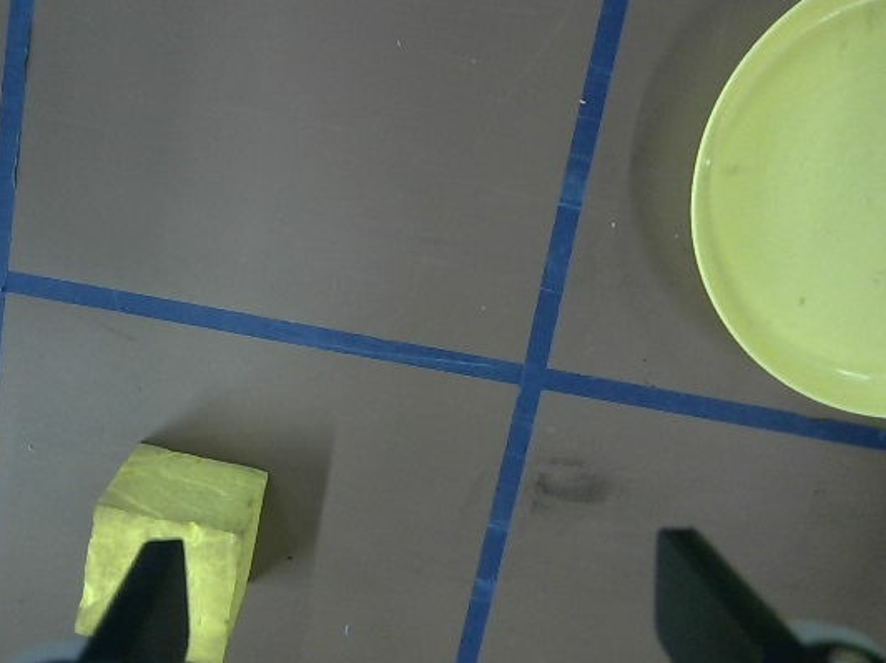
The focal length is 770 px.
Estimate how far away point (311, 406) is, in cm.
34.9
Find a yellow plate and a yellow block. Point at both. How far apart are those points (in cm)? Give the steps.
Yellow plate: pixel (788, 201), depth ≈ 31.6 cm
Yellow block: pixel (163, 496), depth ≈ 31.7 cm
Difference across the image ≈ 28.5 cm
Depth difference = 31.7 - 31.6 = 0.1 cm
Total distance = sqrt(difference across the image^2 + depth difference^2) = sqrt(28.5^2 + 0.1^2) = 28.5 cm
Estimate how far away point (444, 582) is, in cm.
36.1
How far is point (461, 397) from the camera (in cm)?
34.4
